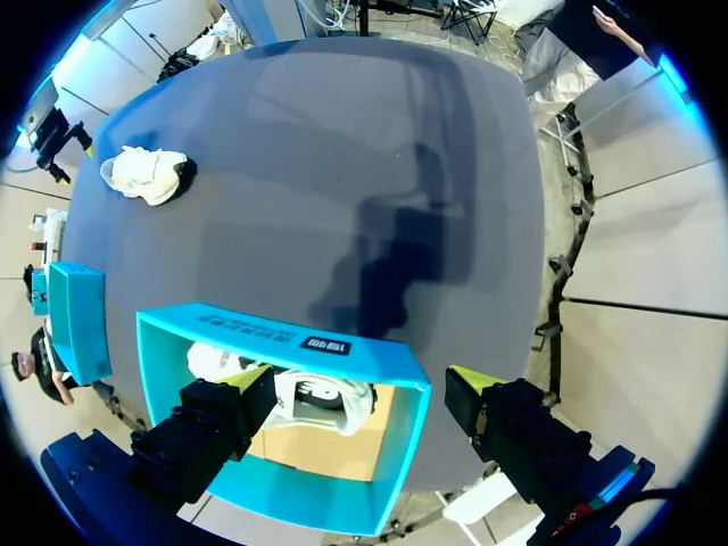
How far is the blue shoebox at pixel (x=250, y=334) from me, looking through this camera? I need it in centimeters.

Roughly 26 cm from the viewpoint.

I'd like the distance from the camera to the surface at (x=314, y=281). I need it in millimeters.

Estimated at 347 mm.

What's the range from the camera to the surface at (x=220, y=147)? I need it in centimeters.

The camera is 35 cm from the surface at (x=220, y=147).

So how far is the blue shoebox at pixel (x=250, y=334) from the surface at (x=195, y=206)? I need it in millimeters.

roughly 284 mm

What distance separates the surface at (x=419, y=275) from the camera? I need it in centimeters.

The depth is 34 cm.

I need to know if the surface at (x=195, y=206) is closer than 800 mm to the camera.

Yes

